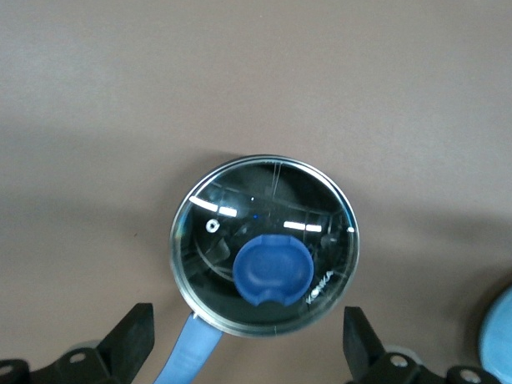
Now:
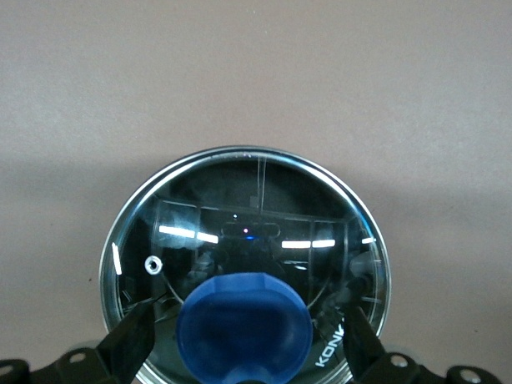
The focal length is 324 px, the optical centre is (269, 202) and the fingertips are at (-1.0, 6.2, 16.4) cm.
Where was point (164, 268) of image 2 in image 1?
[219, 229]
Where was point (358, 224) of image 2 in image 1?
[342, 217]
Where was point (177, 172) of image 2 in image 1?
[226, 170]
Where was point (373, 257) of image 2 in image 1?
[350, 240]
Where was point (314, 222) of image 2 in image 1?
[309, 212]
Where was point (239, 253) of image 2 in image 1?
[263, 225]
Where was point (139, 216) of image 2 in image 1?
[204, 194]
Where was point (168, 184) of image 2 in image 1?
[220, 176]
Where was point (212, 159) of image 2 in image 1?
[249, 163]
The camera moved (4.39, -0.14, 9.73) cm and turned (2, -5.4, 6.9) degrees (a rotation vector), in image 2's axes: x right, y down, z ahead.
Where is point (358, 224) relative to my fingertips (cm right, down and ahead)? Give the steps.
Match in image 1: (342, 217)
Lens distortion: small
Without the rotation = (342, 217) rotated by (-2, 5.4, -6.9) degrees = (377, 218)
Parallax in x = 377 − 358 = 19 px
Pixels from centre = 377 − 269 = 108 px
Depth = (focal length × move right − pixels from centre × move ahead) / parallax = (324 × 4.39 − 108 × 9.73) / 19 = (1422.36 − 1050.84) / 19 = 371.52 / 19 = 19.6 cm
Right of the camera = (x − centre x) × depth / focal length = (358 − 269) × 19.6 / 324 = 5.4 cm
Down from the camera = (y − centre y) × depth / focal length = (224 − 202) × 19.6 / 324 = 1.3 cm
From the fingertips = (right, down, depth) − fingertips = (5.4, 1.3, 19.6) − (-1.0, 6.2, 16.4) = (6.4, -4.9, 3.2) cm
Between the fingers? no
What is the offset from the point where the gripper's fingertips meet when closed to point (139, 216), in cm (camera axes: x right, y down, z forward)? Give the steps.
Match in image 1: (204, 194)
Lens distortion: small
Without the rotation = (204, 194) rotated by (-2, 5.4, -6.9) degrees = (235, 211)
Parallax in x = 235 − 139 = 96 px
Pixels from centre = 235 − 269 = -34 px
Depth = (focal length × move right − pixels from centre × move ahead) / parallax = (324 × 4.39 − (-34) × 9.73) / 96 = (1422.36 − (-330.82)) / 96 = 1753.18 / 96 = 18.3 cm
Right of the camera = (x − centre x) × depth / focal length = (139 − 269) × 18.3 / 324 = -7.3 cm
Down from the camera = (y − centre y) × depth / focal length = (216 − 202) × 18.3 / 324 = 0.8 cm
From the fingertips = (right, down, depth) − fingertips = (-7.3, 0.8, 18.3) − (-1.0, 6.2, 16.4) = (-6.3, -5.4, 1.9) cm
Between the fingers? no
